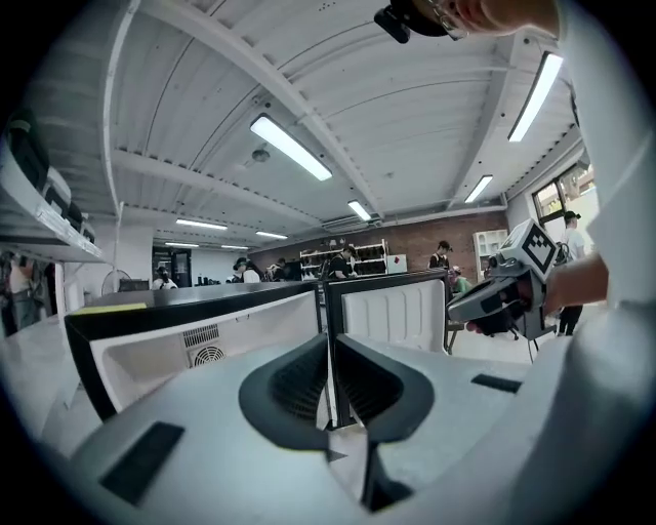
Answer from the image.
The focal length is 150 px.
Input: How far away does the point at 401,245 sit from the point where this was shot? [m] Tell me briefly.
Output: The point at 401,245 sits about 4.28 m away.
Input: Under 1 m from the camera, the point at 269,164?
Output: nope
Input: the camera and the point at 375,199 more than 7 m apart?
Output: nope
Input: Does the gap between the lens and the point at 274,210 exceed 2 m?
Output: yep
